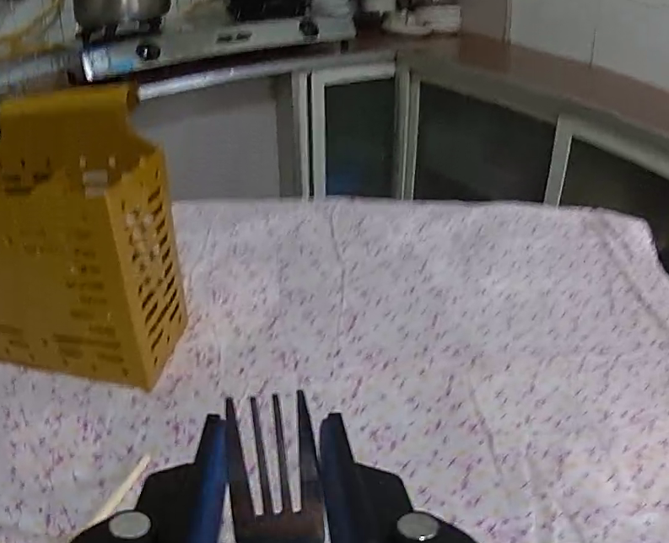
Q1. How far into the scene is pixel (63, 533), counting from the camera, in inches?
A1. 8.2 inches.

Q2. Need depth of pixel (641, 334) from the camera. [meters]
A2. 0.344 meters.

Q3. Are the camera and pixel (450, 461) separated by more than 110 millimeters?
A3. Yes.

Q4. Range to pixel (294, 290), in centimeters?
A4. 38.5 centimeters.

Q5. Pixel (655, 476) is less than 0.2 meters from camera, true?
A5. No.

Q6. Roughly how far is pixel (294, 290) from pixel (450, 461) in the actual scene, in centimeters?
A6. 18.0 centimeters.

